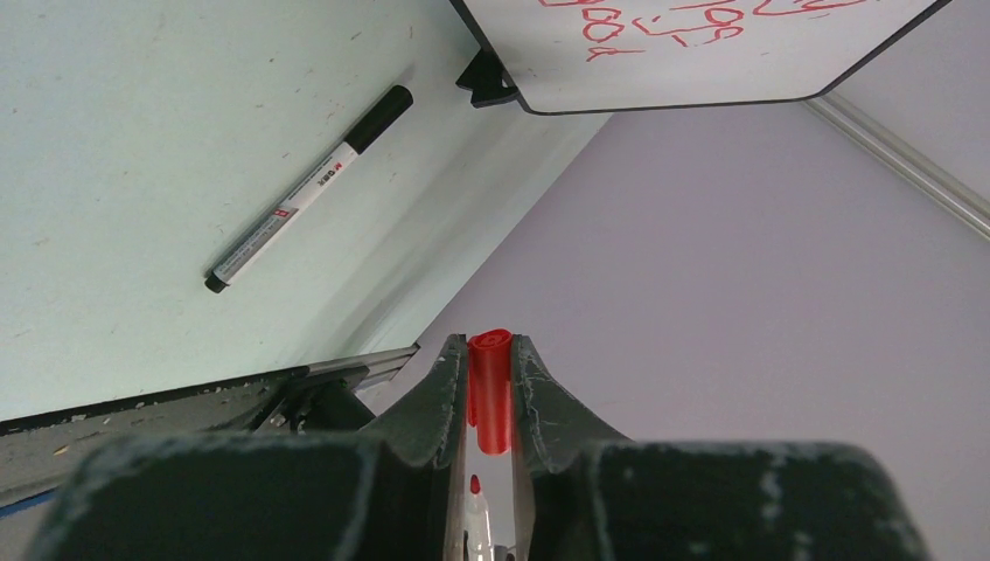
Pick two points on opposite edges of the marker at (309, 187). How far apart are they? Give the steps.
True size ~ 14.2 cm
Endpoints: (209, 288), (407, 90)
Size in pixels = sqrt((407 - 209)**2 + (288 - 90)**2) = 280 px
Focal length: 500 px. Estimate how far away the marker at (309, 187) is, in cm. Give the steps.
Depth = focal length * true size / size in pixels = 500 * 14.2 / 280 = 25.4 cm
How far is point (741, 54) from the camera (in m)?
0.275
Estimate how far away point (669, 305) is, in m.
0.798
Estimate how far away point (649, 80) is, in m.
0.319
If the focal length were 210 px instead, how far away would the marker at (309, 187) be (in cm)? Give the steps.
Depth = focal length * true size / size in pixels = 210 * 14.2 / 280 = 10.7 cm
